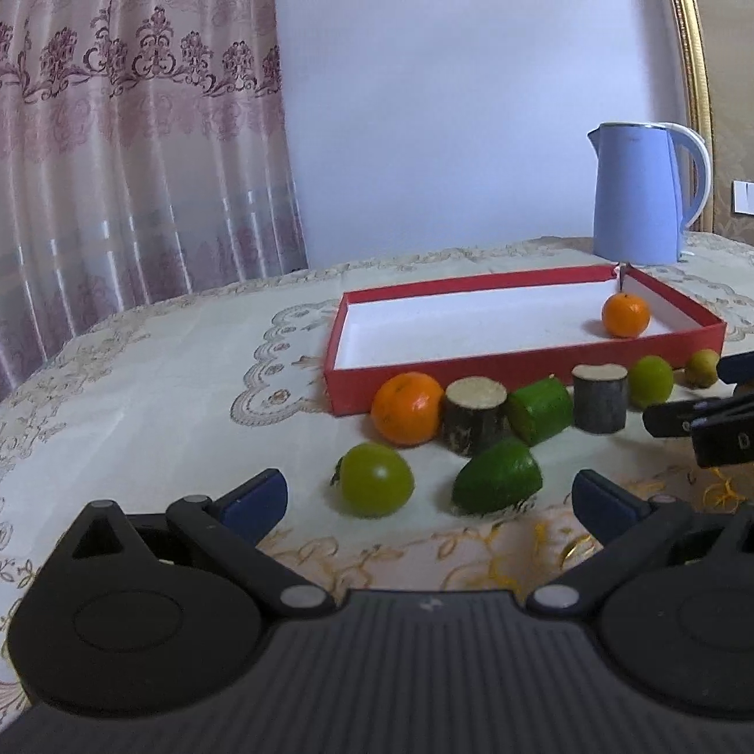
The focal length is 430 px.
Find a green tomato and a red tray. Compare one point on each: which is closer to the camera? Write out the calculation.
Green tomato: pixel (376, 480), depth ≈ 19.0 cm
Red tray: pixel (511, 328), depth ≈ 39.3 cm
Comparison: 19.0 < 39.3
Answer: green tomato
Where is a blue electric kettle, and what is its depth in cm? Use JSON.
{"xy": [640, 216], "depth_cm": 58.3}
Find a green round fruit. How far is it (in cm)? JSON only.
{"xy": [702, 365], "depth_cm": 26.6}
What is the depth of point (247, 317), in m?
0.515
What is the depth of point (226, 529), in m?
0.079
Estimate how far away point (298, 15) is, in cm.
102.1
